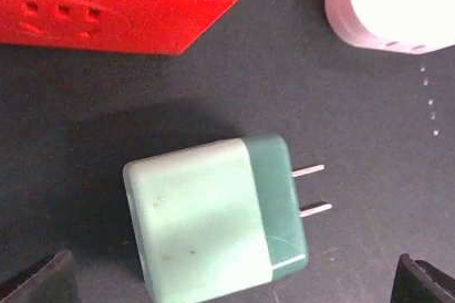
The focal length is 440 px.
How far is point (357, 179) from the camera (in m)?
0.164
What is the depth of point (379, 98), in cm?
17.0
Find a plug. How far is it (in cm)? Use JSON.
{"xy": [216, 212], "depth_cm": 11.5}
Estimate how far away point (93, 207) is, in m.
0.130
